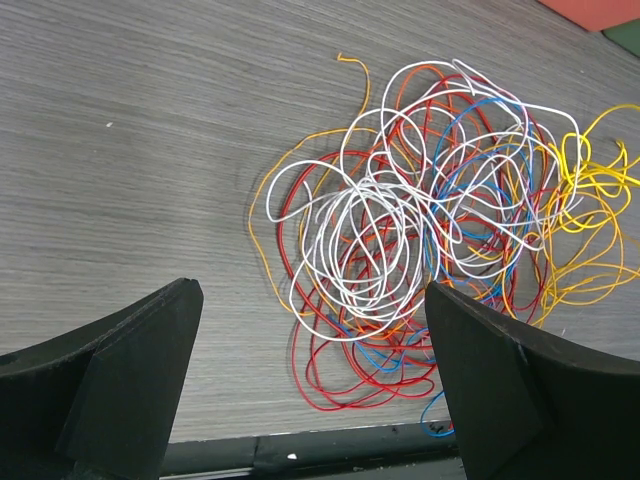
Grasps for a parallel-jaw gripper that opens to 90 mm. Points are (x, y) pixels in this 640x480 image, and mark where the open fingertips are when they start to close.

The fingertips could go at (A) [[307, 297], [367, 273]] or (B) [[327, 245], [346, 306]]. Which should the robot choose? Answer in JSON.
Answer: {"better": "A", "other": "blocked"}

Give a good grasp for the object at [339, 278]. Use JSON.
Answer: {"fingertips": [[317, 292], [350, 268]]}

